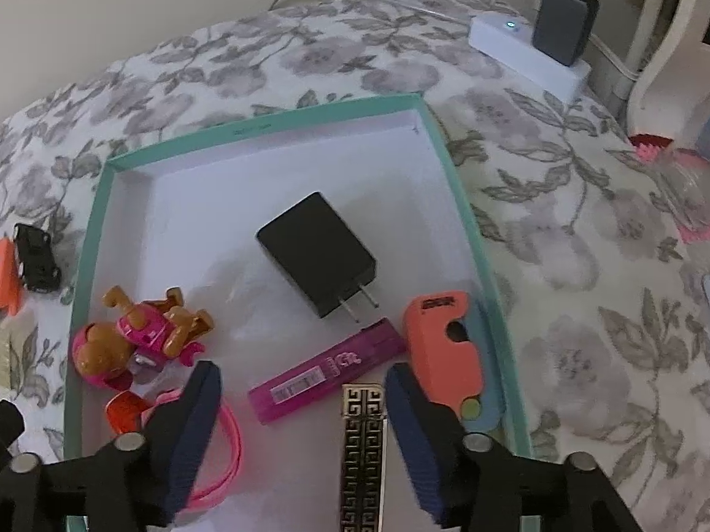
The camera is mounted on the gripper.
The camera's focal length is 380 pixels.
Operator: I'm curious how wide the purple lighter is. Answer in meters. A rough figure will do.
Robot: 0.02 m
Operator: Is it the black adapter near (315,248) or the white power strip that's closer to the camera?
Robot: the black adapter
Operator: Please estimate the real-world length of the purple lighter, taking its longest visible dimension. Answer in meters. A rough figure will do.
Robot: 0.08 m
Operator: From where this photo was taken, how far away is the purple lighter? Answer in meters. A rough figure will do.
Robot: 0.18 m
